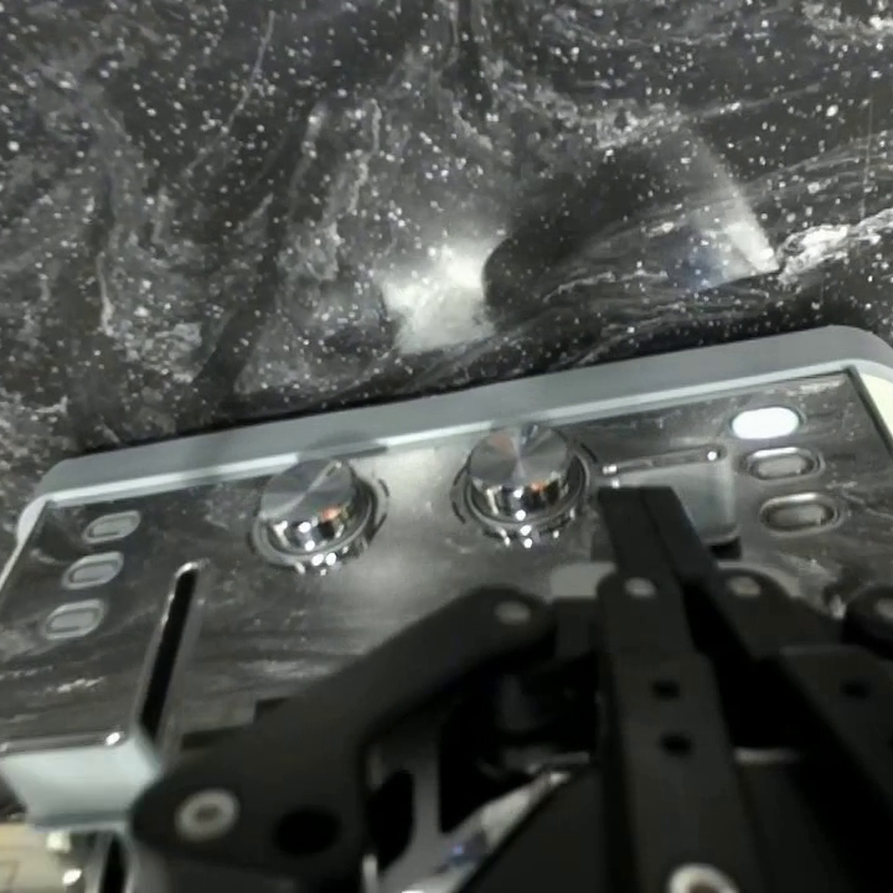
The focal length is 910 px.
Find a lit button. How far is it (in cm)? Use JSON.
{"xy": [767, 423], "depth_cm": 24.5}
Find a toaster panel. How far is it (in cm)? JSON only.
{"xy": [412, 547], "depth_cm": 23.7}
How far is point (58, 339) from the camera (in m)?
0.274
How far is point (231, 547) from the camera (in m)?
0.248
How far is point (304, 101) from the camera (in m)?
0.231
